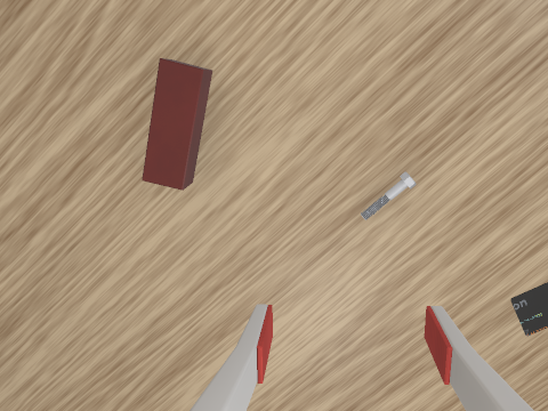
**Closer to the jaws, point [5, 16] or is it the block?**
block

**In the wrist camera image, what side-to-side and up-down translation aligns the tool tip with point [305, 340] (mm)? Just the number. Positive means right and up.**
[-30, -191]

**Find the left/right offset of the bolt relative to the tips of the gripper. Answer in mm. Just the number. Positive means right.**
58

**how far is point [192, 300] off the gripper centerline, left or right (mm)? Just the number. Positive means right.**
-154

